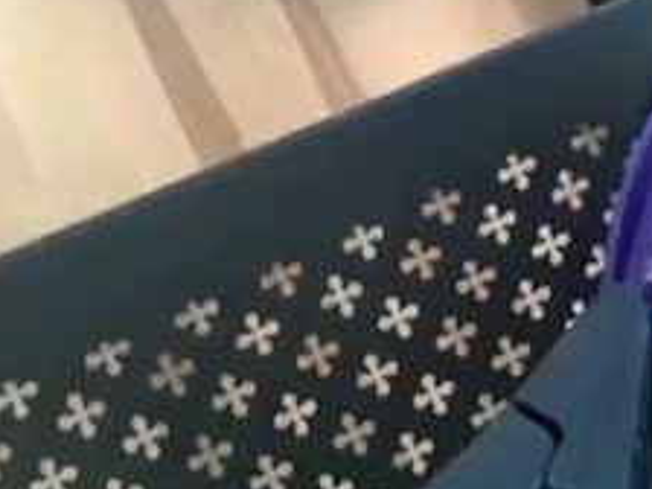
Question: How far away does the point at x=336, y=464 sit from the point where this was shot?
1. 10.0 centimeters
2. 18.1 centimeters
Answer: 2.

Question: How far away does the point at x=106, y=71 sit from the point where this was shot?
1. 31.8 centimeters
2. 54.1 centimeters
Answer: 1.

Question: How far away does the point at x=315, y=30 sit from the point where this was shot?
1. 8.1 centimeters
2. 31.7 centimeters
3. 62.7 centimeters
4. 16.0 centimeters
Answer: 2.

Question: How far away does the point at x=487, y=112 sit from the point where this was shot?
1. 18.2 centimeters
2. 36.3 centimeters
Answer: 1.

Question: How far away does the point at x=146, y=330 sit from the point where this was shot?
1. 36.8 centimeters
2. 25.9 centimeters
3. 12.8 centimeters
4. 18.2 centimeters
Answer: 4.

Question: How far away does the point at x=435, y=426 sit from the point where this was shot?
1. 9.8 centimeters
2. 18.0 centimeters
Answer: 2.

